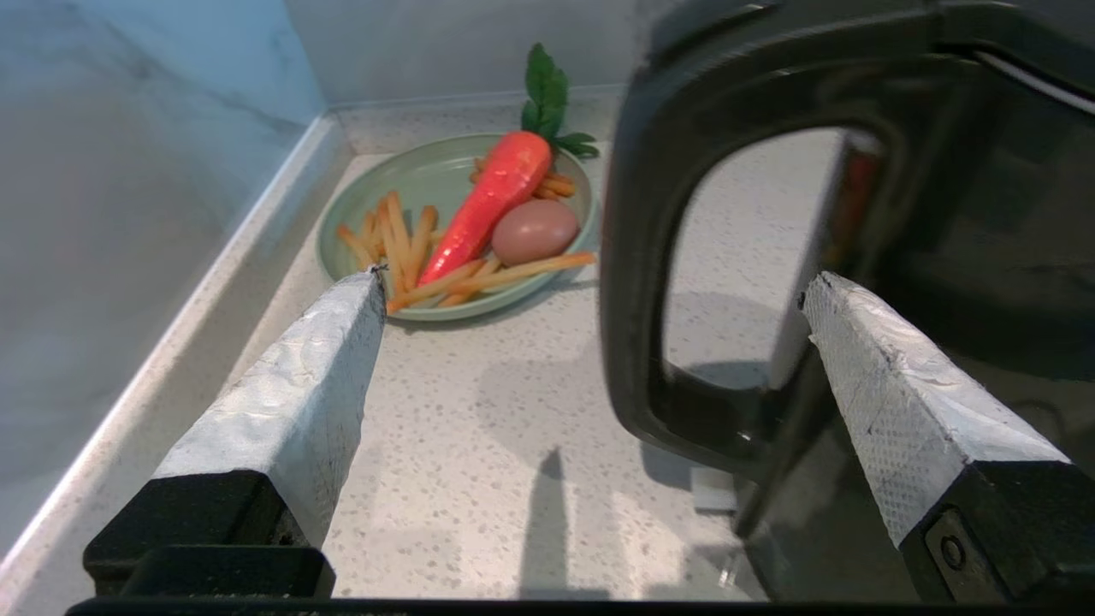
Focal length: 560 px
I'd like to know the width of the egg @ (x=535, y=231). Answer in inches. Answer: 1.6 inches
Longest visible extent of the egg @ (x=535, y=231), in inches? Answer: 2.3 inches
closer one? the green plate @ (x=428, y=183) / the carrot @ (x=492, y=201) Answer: The carrot
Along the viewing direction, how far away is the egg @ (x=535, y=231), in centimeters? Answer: 35.5 centimeters
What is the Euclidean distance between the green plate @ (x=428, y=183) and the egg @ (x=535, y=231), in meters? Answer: 0.142 meters
